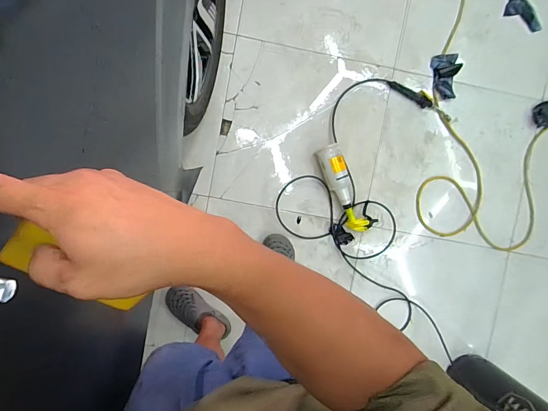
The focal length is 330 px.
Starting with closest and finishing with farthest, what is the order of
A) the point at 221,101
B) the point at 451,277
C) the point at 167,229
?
1. the point at 167,229
2. the point at 221,101
3. the point at 451,277

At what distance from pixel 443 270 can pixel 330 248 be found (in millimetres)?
508

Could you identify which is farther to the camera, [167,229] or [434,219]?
[434,219]

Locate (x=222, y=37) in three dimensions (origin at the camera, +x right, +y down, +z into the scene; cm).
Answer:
(-18.8, -60.8, 121.1)

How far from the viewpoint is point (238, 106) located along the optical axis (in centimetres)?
125.8

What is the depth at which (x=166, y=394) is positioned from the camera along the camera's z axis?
1.864ft

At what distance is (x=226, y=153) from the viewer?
1257mm

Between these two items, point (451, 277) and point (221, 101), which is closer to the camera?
point (221, 101)

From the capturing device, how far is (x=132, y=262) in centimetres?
19.4

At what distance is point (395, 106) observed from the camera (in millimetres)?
1291

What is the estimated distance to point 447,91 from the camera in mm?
1291

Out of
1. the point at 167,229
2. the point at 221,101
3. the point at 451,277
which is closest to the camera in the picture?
the point at 167,229

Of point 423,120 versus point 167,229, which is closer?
point 167,229

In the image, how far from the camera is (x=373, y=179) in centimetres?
130.4

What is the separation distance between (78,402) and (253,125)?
991 millimetres

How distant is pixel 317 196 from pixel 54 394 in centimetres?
97.2

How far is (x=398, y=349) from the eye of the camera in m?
0.27

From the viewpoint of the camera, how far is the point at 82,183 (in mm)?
198

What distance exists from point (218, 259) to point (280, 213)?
1.06m

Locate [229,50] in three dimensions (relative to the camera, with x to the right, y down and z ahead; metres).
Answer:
(-0.164, -0.574, 1.238)

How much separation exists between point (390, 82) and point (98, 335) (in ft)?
4.08

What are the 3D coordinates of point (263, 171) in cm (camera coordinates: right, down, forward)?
(-4.1, -12.9, 126.6)

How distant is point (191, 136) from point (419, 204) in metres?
0.94
